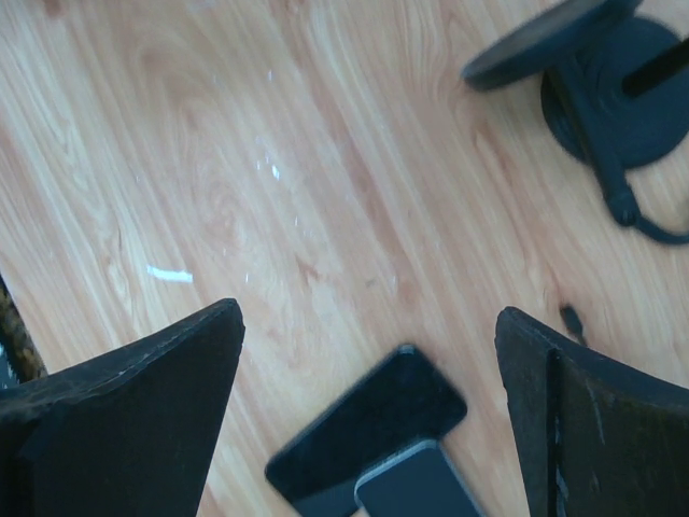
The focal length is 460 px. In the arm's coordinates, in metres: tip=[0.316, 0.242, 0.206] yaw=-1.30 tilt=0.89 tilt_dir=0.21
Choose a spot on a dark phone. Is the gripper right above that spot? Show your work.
Dark phone: pixel (401, 406)
Going straight down, the gripper lands at: (362, 283)
Offset right in the image: about 0.027 m
Offset up in the image: about -0.089 m
Image right, in the arm's axes = (cos(yaw), sin(yaw)) = (cos(-1.30), sin(-1.30)) = (0.267, -0.964)
Image up, in the arm's axes = (-sin(yaw), cos(yaw)) = (0.964, 0.267)
Move = offset right * image right + offset up * image up = 0.027 * (0.267, -0.964) + (-0.089) * (0.964, 0.267) = (-0.079, -0.050) m
Goal = tip + move = (0.316, 0.242) + (-0.079, -0.050) = (0.237, 0.192) m
Distance to move = sqrt((-0.079)^2 + (-0.050)^2) = 0.093 m
Lined up (within 0.02 m)? 0.093 >= 0.02, so no
